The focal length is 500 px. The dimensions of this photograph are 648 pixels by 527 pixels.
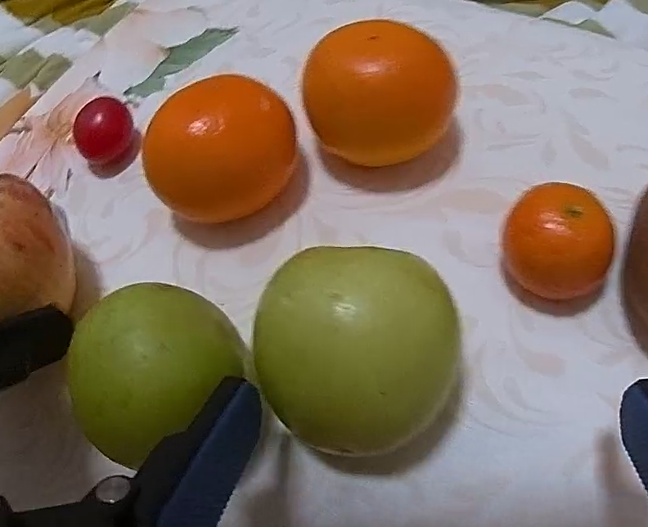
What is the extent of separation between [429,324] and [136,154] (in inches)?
6.72

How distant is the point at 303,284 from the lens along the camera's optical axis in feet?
0.388

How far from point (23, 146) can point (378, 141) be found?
21.3 cm

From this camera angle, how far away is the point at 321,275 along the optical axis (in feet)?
0.385

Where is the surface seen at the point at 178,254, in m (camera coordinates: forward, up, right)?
(0.187, 0.003, -0.056)

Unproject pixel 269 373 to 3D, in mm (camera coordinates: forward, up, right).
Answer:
(119, -26, -14)

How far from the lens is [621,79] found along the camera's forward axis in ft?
0.650

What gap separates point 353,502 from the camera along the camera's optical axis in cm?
13.1

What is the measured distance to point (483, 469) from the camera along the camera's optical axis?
0.128 metres

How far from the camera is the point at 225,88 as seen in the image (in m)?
0.169

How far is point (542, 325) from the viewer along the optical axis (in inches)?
5.76

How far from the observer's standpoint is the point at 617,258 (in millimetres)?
153

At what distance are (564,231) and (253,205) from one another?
0.104 meters

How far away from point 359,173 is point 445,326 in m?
0.092

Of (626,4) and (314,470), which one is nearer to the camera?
(314,470)

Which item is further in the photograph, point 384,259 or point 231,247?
point 231,247

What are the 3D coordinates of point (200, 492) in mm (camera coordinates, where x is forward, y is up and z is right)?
(88, -43, -26)

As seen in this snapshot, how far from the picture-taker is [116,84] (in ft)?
0.847

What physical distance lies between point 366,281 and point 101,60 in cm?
25.8

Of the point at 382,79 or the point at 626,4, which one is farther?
the point at 626,4

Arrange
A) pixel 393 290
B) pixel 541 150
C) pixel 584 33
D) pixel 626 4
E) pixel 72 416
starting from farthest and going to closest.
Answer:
pixel 626 4 > pixel 584 33 > pixel 541 150 > pixel 72 416 > pixel 393 290

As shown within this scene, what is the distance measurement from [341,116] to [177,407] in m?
0.105

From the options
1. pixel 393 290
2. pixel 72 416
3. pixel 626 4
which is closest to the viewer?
pixel 393 290
